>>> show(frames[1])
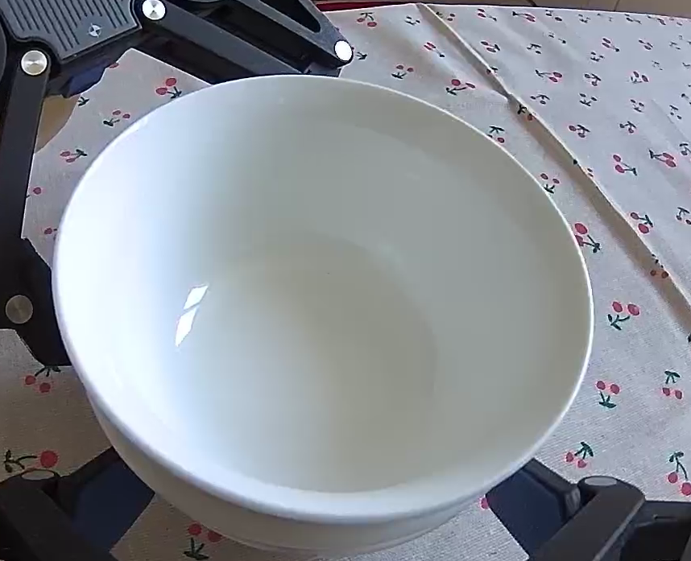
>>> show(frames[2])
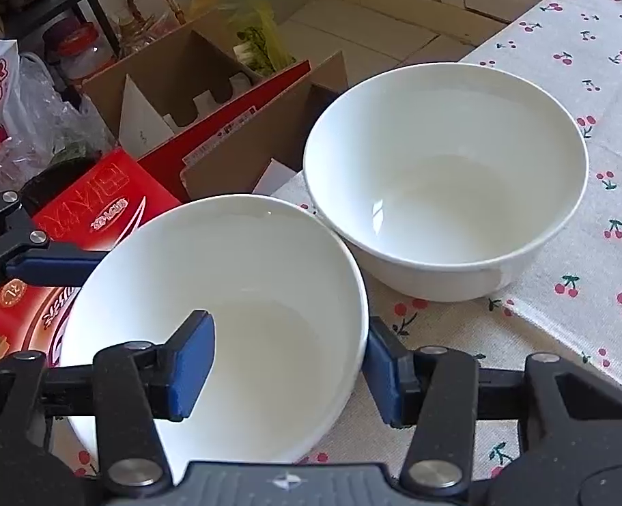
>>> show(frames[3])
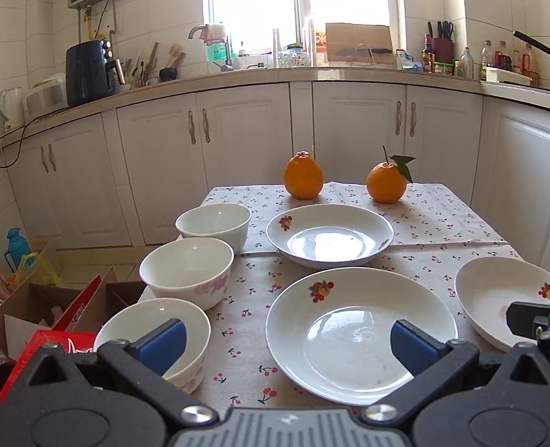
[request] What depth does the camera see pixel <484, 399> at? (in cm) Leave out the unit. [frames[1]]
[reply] 12.1
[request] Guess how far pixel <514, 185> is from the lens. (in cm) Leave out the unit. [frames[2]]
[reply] 21.1
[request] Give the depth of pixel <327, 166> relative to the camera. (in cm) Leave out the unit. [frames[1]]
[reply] 14.7
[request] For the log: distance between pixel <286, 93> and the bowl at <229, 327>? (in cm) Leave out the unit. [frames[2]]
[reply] 52.6
